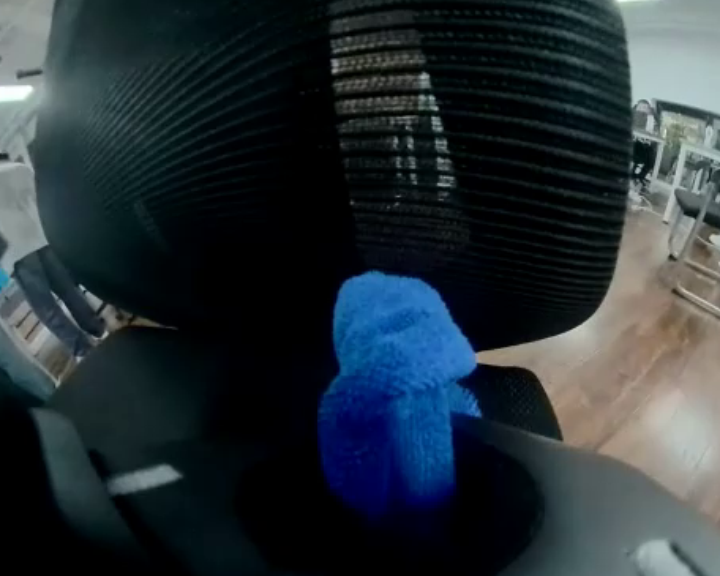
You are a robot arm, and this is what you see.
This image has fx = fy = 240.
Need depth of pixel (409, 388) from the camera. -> The range from the camera to pixel (409, 388) is 6.4 centimetres.
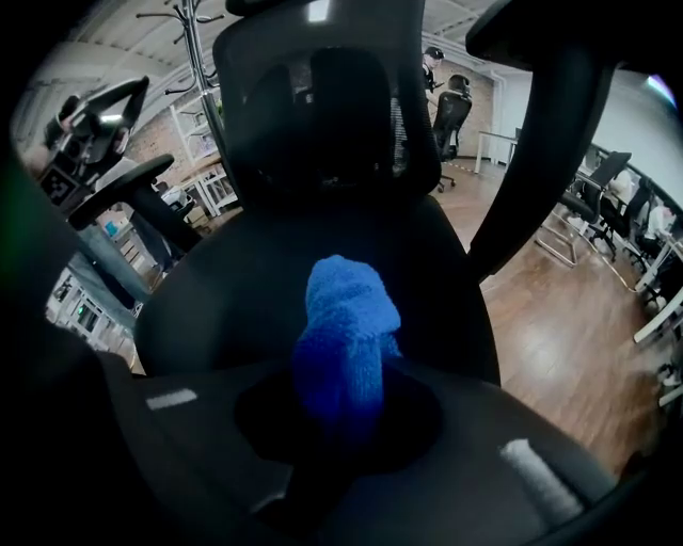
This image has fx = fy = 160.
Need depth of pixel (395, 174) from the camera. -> The range from the camera to pixel (395, 174) is 29.2 centimetres.
